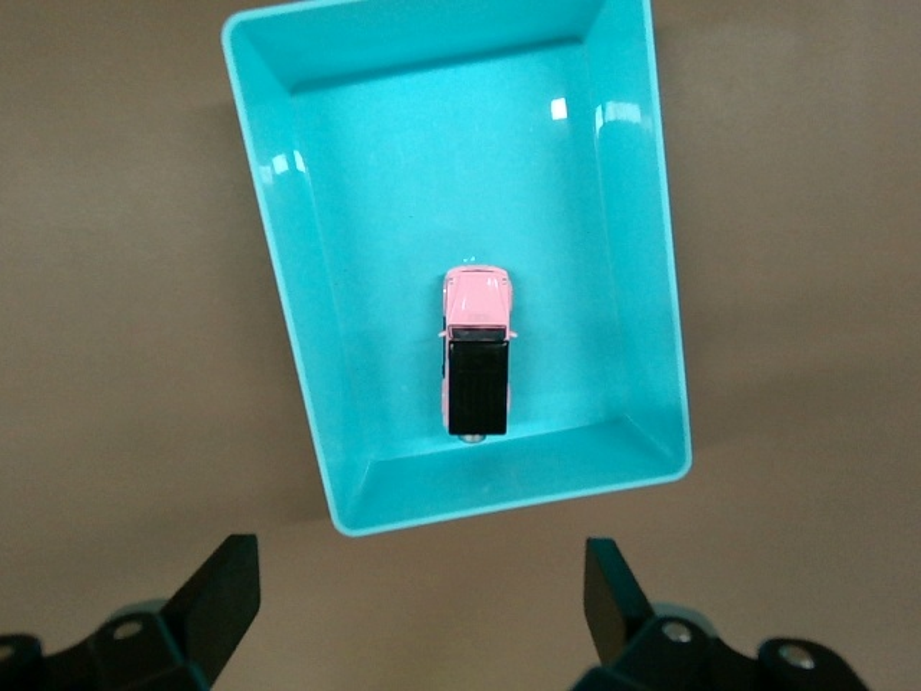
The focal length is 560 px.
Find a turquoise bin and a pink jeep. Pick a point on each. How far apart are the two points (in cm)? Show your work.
Turquoise bin: at (426, 137), depth: about 41.1 cm
Pink jeep: at (478, 331), depth: about 40.0 cm
Gap in the image plane: about 14.9 cm
Depth gap = 41.1 - 40.0 = 1.1 cm
Total distance = sqrt(gap in the image plane^2 + depth gap^2) = sqrt(14.9^2 + 1.1^2) = 14.9 cm
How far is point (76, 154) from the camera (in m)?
0.403
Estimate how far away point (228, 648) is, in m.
0.131
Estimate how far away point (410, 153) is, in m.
0.413
